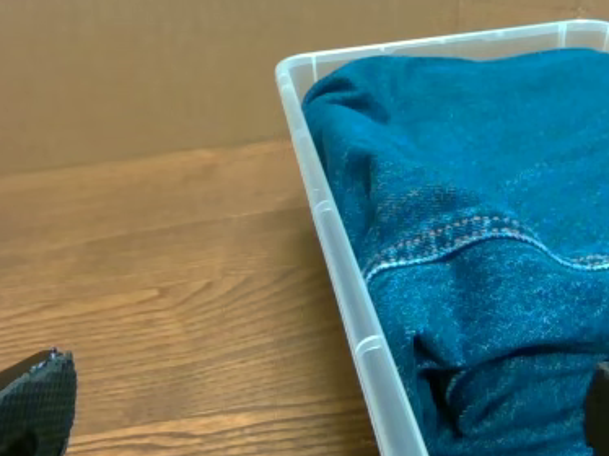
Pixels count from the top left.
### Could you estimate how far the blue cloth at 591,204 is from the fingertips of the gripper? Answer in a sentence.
Measured at the fingertips, my distance to the blue cloth is 6.9 inches.

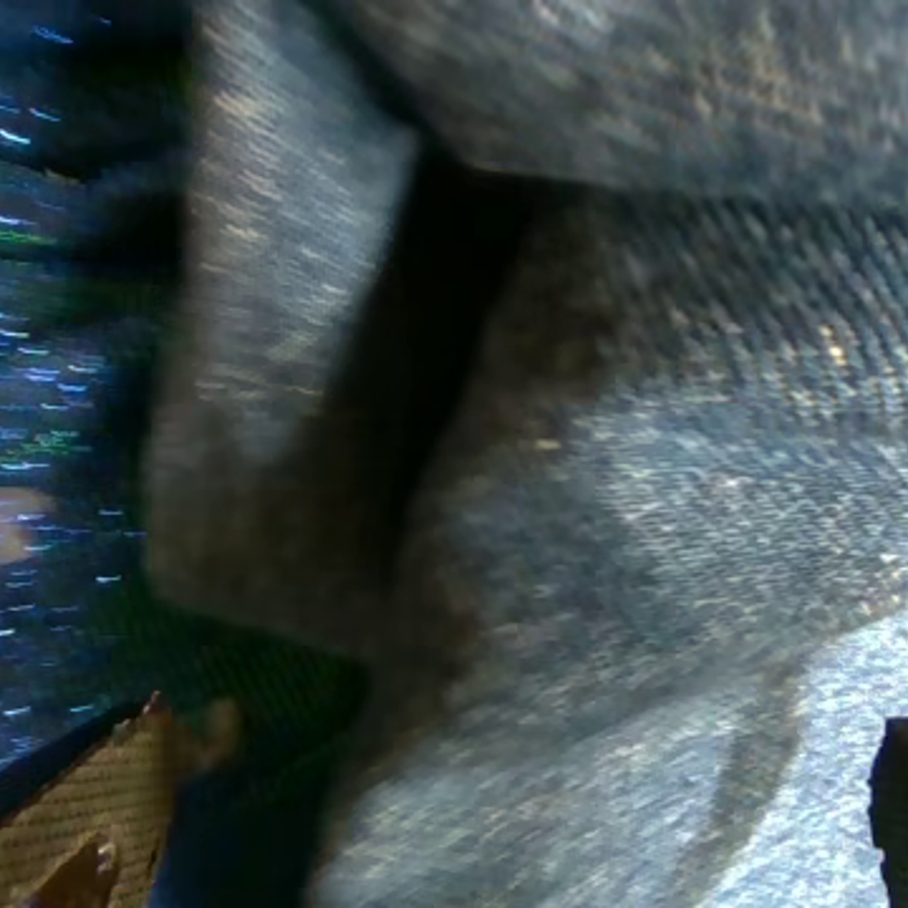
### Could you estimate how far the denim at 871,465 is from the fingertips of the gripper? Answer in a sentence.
Measured at the fingertips, my distance to the denim at 871,465 is 2.1 inches.

